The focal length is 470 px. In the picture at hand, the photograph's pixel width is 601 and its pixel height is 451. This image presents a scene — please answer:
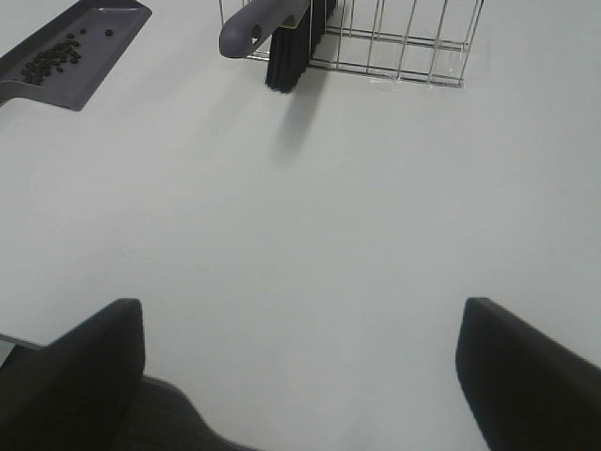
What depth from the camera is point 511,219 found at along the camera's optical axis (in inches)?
17.17

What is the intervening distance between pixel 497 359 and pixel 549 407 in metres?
0.015

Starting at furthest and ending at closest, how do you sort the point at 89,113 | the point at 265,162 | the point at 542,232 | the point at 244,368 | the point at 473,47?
the point at 473,47 → the point at 89,113 → the point at 265,162 → the point at 542,232 → the point at 244,368

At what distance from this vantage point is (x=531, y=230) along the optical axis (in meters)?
0.429

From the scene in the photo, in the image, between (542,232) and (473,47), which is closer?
(542,232)

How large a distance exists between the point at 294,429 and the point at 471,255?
20.9 centimetres

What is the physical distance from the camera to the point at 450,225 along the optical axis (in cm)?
43.1

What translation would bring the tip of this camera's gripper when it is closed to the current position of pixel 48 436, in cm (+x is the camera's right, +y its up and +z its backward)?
(-3.8, -0.2, 5.0)

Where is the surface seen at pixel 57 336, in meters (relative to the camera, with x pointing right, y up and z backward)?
(-0.186, -0.097, -0.363)

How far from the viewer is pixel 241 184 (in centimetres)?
46.1

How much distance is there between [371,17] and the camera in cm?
66.2

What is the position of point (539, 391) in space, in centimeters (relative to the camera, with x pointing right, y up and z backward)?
(4.1, -3.1, -8.2)

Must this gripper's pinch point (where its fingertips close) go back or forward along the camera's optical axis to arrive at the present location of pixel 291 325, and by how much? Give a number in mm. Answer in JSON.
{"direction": "forward", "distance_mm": 248}

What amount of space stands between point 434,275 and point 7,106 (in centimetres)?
49.1

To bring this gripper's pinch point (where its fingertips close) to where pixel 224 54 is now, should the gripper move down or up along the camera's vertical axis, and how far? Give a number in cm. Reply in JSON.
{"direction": "up", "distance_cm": 15.7}

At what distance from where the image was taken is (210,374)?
0.344 meters

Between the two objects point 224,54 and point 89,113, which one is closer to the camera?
point 224,54

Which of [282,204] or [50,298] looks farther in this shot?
[282,204]

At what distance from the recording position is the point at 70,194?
0.451 metres

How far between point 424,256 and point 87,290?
28.4cm

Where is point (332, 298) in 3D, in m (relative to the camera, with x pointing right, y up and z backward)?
(0.026, -0.073, -0.384)

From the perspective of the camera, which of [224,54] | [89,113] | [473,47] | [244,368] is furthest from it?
[473,47]

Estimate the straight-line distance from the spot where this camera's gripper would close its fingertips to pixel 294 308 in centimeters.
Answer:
26.2

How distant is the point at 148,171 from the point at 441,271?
0.295m

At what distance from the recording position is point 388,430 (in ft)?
1.055

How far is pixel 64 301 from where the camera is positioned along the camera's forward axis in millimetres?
381

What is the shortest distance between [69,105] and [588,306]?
54.7cm
